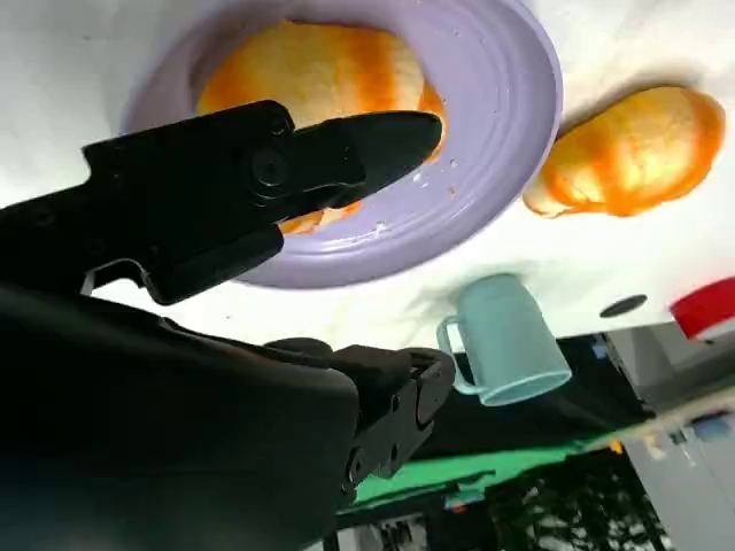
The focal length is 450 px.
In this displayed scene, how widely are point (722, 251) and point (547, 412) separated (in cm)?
53.0

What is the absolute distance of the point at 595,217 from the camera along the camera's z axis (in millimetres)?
341

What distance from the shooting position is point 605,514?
138.73 inches

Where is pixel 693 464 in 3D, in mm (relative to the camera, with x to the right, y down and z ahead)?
(1445, 823, 1980)

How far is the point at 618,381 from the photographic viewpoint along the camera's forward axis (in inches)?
39.75

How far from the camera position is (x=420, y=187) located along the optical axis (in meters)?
0.26

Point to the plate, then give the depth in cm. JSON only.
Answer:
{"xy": [495, 149], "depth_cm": 23.9}

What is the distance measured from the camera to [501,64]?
193 mm

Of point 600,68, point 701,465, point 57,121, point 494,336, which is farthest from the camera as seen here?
point 701,465

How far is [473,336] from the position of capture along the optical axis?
0.38 meters

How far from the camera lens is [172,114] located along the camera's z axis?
0.18m

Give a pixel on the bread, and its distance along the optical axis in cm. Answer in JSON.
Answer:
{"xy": [311, 68], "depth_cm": 14.7}

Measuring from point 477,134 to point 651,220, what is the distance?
0.745ft

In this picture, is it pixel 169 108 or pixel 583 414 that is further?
pixel 583 414

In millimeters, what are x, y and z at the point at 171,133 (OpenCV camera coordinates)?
(-32, -24, 73)

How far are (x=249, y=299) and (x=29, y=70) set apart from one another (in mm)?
199

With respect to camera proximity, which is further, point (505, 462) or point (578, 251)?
point (505, 462)

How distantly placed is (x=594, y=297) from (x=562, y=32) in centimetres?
36.9

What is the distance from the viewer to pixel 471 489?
4.113ft
